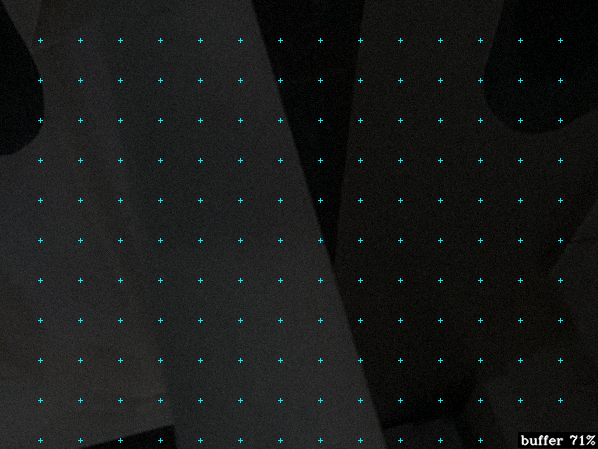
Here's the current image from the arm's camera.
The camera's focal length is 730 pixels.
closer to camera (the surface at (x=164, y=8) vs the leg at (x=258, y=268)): leg at (x=258, y=268)
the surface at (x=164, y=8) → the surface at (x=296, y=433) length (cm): 9.3
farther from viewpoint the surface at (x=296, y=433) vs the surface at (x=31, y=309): surface at (x=31, y=309)
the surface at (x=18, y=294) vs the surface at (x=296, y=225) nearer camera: surface at (x=296, y=225)
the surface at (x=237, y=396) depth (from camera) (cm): 11.5
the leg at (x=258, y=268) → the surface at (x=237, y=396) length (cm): 2.2
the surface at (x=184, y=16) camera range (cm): 15.2
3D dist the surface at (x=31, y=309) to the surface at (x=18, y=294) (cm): 2.3
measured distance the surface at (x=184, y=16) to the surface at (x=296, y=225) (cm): 5.4
